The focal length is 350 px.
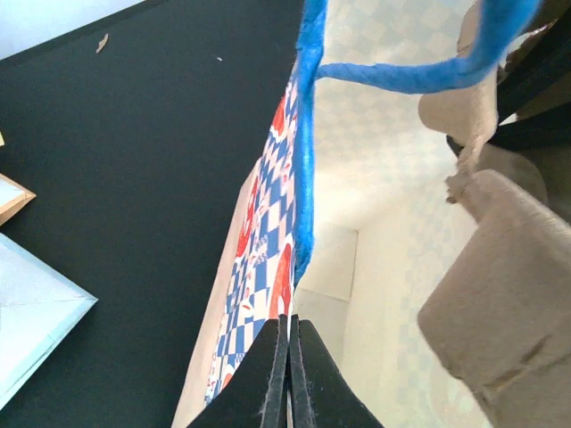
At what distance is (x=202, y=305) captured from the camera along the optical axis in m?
0.364

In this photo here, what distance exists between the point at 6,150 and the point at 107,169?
4.44 inches

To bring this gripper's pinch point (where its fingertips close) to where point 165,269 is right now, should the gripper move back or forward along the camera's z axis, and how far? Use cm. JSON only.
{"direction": "forward", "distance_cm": 27.7}

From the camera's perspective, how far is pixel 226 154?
0.447m

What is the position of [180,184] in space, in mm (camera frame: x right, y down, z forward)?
(-127, -39, 418)

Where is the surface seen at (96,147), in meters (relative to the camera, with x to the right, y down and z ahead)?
(-0.229, -0.083, 0.418)

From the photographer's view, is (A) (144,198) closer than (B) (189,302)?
No

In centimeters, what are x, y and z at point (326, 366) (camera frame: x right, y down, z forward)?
(0.7, 2.8, 6.5)

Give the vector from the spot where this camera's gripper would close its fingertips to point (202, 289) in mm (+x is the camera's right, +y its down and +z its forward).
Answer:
(-90, 45, 275)

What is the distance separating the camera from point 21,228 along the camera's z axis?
1.187ft

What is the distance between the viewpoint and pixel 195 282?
0.373 meters

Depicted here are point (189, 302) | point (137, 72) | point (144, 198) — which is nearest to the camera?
point (189, 302)

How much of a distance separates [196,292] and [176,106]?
0.253m

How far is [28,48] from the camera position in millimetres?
468

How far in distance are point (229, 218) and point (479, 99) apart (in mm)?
330

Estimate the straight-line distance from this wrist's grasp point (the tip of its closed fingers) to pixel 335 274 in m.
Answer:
0.330

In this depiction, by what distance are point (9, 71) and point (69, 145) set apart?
0.141 metres

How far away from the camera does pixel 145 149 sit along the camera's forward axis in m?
0.429

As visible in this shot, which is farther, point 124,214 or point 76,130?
point 76,130

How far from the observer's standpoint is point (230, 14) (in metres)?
0.564

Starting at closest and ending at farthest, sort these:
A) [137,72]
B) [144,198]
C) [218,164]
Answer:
[144,198] → [218,164] → [137,72]

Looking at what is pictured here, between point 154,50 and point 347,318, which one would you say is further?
point 154,50

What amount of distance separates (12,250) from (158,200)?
0.144m

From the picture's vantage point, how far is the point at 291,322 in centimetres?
8.6

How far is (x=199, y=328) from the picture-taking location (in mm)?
353

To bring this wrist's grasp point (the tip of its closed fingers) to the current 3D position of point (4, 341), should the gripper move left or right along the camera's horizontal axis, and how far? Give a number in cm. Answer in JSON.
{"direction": "left", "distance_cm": 22.8}

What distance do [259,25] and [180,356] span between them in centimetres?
50.5
